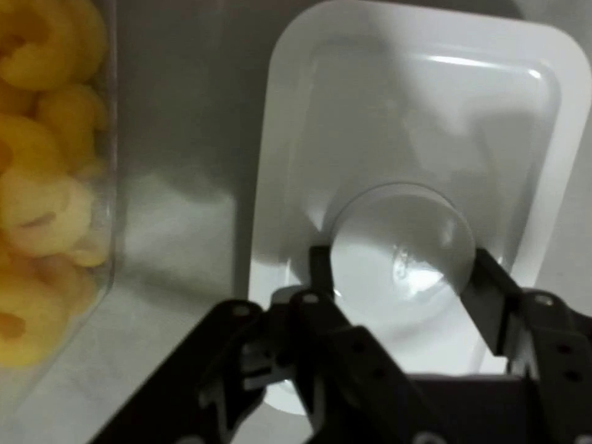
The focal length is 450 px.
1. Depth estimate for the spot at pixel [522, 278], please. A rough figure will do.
17 cm.
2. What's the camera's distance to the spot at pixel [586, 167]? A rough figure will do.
18 cm.
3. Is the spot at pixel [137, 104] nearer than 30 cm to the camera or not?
Yes.
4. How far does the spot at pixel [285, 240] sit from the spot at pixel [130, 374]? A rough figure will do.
12 cm.
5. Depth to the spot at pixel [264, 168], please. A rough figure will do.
16 cm.
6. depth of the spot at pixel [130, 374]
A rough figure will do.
23 cm.
